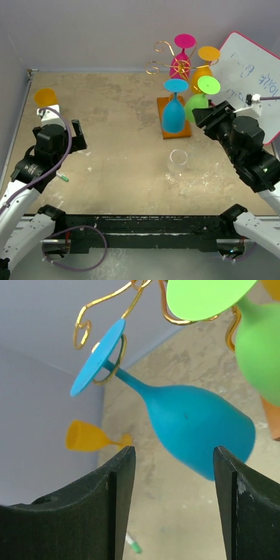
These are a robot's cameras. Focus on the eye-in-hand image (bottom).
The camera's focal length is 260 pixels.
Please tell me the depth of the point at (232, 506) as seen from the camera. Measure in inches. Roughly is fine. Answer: 4 inches.
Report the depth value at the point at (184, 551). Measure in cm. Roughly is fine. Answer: 52 centimeters.
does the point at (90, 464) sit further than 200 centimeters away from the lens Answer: Nope.
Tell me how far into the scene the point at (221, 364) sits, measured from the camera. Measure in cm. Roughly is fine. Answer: 57 centimeters.
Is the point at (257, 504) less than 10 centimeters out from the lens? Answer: Yep.
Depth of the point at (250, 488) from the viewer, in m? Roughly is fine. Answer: 0.08 meters.
